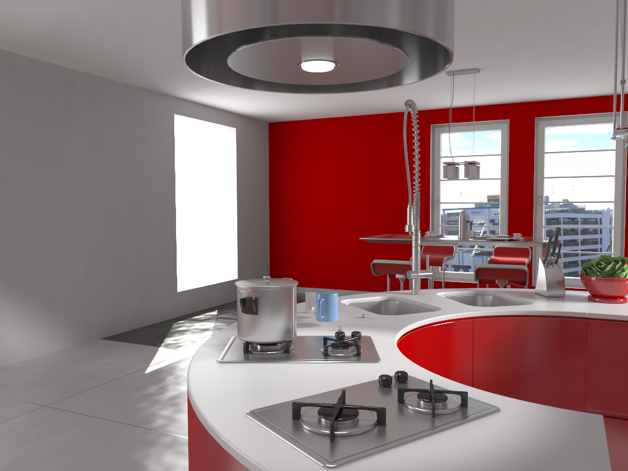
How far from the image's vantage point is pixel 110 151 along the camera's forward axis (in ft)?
18.0

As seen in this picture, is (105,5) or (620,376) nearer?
(620,376)

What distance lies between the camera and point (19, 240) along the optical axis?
15.1ft

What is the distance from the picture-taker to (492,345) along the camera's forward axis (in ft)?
7.34

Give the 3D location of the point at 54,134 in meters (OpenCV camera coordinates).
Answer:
(-2.34, -0.91, 4.90)

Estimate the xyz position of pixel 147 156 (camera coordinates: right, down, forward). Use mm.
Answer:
(-1831, -867, 5982)

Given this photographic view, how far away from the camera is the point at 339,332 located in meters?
1.73

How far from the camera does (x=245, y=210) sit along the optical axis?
25.6 ft

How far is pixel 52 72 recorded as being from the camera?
487 cm

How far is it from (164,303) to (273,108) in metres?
2.86

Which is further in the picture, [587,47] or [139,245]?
[139,245]

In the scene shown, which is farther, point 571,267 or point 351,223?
point 351,223

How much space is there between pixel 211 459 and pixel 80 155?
472cm

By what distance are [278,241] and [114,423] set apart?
5.22 m

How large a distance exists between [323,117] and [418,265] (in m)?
5.58

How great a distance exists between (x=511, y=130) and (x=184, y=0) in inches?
250

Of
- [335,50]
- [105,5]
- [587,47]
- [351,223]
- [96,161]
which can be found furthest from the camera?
[351,223]

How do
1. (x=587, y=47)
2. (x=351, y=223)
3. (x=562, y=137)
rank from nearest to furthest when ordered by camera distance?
(x=587, y=47)
(x=562, y=137)
(x=351, y=223)

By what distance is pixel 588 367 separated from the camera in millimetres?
2193

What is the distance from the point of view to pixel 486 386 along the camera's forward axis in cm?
224

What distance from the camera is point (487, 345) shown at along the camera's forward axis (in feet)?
7.33

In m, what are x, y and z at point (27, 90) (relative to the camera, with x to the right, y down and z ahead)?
(-2.45, -1.24, 4.65)

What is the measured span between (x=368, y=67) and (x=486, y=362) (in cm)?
141
